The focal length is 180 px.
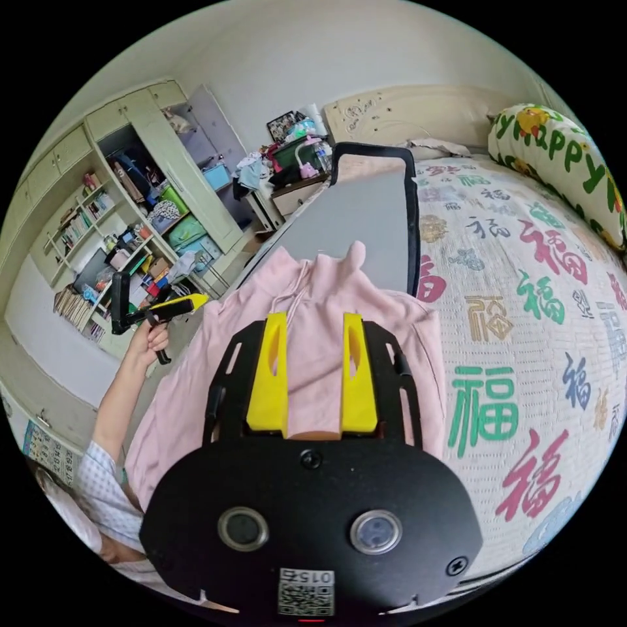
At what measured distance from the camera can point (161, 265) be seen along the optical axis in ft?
5.248

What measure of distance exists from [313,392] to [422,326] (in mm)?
162

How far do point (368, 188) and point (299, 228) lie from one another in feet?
1.329

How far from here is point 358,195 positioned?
0.684 meters

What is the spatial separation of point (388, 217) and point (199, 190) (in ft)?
7.626

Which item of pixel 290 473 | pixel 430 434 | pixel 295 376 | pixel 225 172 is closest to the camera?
pixel 290 473

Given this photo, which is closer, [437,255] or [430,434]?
[430,434]

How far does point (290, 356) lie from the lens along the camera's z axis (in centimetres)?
28.5

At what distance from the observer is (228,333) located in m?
0.401

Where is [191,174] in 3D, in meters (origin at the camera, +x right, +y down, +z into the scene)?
(-1.440, -1.672, 1.476)

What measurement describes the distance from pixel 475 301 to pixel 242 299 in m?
0.486

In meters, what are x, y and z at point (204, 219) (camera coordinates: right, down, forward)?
(-1.316, -1.174, 1.816)

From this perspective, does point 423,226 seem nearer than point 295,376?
No

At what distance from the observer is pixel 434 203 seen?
44.8 cm

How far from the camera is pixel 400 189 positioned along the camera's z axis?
596mm

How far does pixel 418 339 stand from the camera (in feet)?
0.647

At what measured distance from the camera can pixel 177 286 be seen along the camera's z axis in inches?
52.45

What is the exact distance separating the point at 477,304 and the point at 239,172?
80.12 inches

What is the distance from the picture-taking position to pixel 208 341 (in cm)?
43.1

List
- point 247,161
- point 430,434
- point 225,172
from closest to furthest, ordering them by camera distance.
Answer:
1. point 430,434
2. point 247,161
3. point 225,172

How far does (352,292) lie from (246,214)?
9.637 ft

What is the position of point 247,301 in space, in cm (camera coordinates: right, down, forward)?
(-15.3, -3.4, 41.3)

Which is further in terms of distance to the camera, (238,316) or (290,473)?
(238,316)
